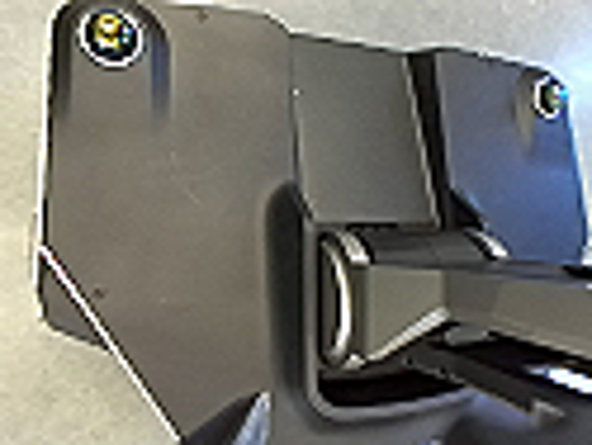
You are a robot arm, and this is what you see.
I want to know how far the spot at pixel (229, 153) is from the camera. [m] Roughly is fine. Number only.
0.43
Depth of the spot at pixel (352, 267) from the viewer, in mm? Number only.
355
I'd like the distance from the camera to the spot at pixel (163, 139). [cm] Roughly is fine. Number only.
41
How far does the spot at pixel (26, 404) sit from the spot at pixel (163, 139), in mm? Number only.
504
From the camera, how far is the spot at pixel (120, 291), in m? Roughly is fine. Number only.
0.39
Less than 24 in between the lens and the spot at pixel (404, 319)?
Yes.
